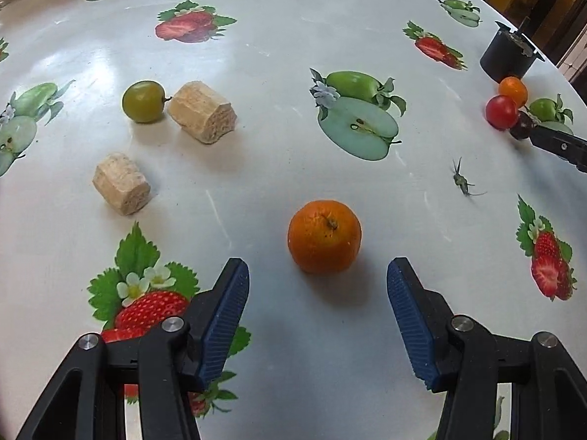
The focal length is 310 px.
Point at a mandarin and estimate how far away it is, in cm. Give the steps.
Location: (325, 237)
Opposite edges: (287, 237), (361, 237)
Span in pixels = 361 − 287 = 74 px
Real span ≈ 3.3 cm
Depth = focal length × real span / span in pixels = 310 × 3.3 / 74 = 13.8 cm
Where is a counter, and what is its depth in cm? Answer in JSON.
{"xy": [257, 69], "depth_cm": 21.4}
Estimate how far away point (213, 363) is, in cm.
7.2
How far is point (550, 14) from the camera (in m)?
0.893
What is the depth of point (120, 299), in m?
0.114
